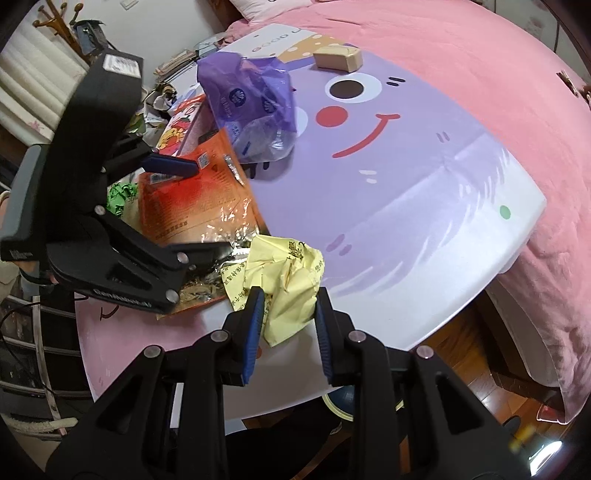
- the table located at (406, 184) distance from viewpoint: 17.0 centimetres
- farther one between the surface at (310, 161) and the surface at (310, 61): The surface at (310, 61)
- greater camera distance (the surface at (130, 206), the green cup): No green cup in this image
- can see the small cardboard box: YES
